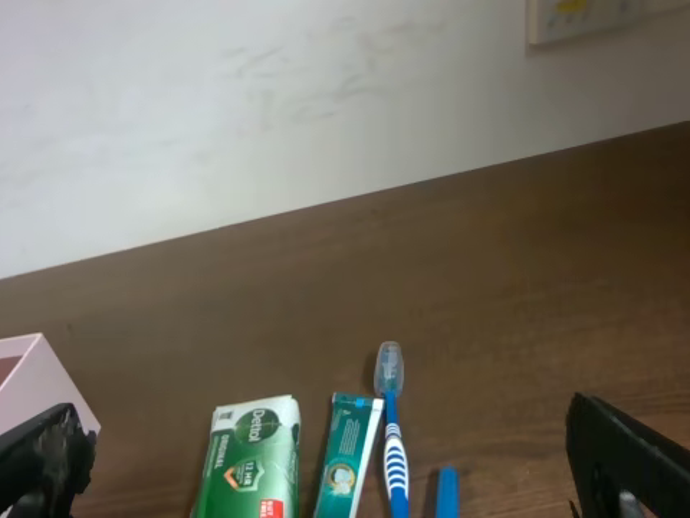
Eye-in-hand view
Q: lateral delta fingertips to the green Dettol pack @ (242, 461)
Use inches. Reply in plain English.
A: Measured left/right from the fingertips, the green Dettol pack @ (242, 461) sits 1.4 inches to the left.
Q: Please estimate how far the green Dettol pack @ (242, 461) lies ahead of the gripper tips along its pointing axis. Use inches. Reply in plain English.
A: The along-axis distance from the fingertips to the green Dettol pack @ (242, 461) works out to 4.6 inches.
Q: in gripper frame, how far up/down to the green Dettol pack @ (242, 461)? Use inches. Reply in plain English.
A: The gripper's vertical error to the green Dettol pack @ (242, 461), expressed in its own frame, is 5.5 inches down.
